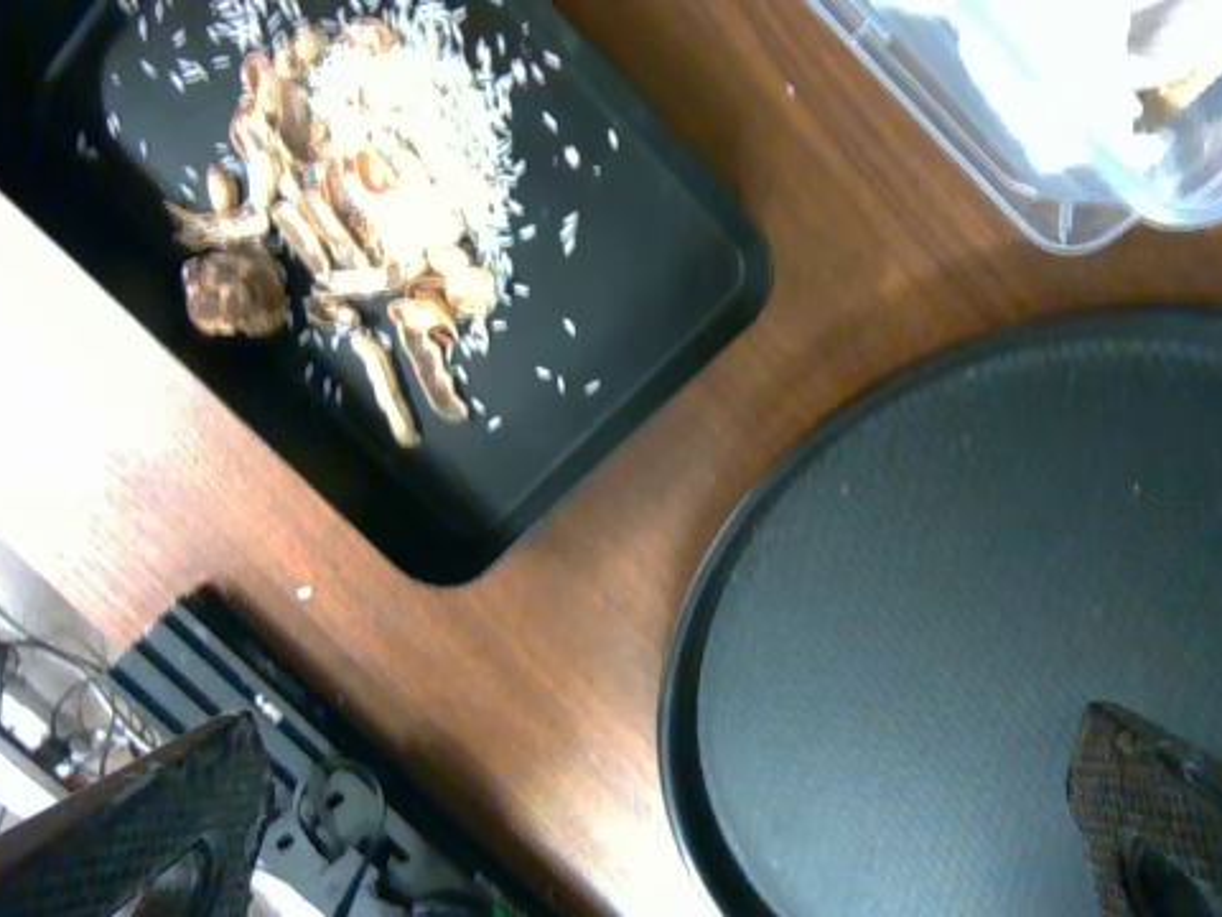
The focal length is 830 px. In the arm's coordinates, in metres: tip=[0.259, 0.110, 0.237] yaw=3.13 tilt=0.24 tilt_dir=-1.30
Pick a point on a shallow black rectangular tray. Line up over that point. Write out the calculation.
Shallow black rectangular tray: pixel (26, 72)
Going straight down, the gripper lands at: (719, 411)
Gap right in the picture ≈ -0.271 m
Gap up in the picture ≈ 0.129 m
Picture right, in the arm's axes = (cos(yaw), sin(yaw)) = (cos(3.13), sin(3.13)) = (-1.000, 0.012)
Picture up, in the arm's axes = (-sin(yaw), cos(yaw)) = (-0.012, -1.000)
Move = gap right · picture right + gap up · picture up = -0.271 · (-1.000, 0.012) + 0.129 · (-0.012, -1.000) = (0.269, -0.132) m
Goal = tip + move = (0.259, 0.110) + (0.269, -0.132) = (0.528, -0.022) m
Distance to move = √(0.269² + (-0.132)²) = 0.300 m
Lined up to begin with (within 0.02 m)? 0.300 ≥ 0.02, so no
